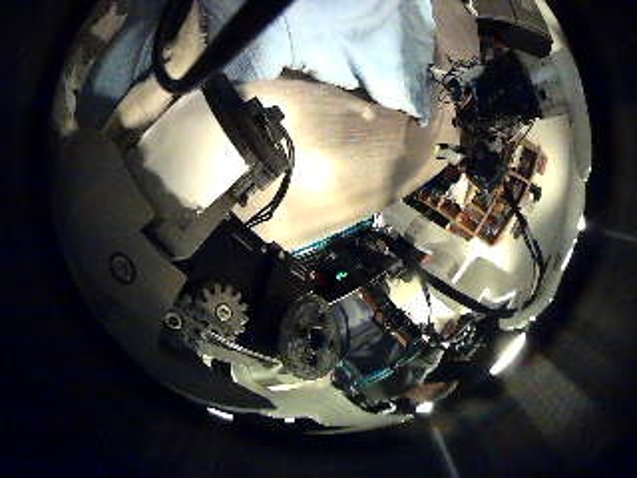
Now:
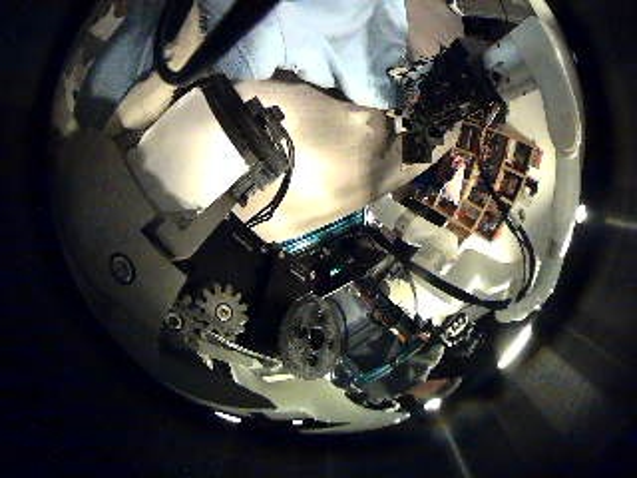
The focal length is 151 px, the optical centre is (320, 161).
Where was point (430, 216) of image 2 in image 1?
[433, 217]
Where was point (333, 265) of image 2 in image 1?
[339, 270]
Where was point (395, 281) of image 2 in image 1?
[396, 282]
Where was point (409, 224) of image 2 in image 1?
[422, 230]
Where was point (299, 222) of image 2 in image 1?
[310, 230]
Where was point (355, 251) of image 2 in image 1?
[364, 256]
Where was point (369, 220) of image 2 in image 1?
[379, 224]
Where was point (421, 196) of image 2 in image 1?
[424, 196]
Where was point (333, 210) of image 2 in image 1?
[346, 217]
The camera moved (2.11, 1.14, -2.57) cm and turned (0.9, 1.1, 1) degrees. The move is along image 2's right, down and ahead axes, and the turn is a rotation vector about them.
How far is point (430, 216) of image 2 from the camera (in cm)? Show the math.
Same point in image 1: (433, 217)
Lens distortion: too large to triangulate
Depth ≈ 203.3 cm
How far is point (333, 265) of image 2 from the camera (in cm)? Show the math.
Same point in image 1: (339, 270)
Lens distortion: too large to triangulate
Depth ≈ 48.6 cm
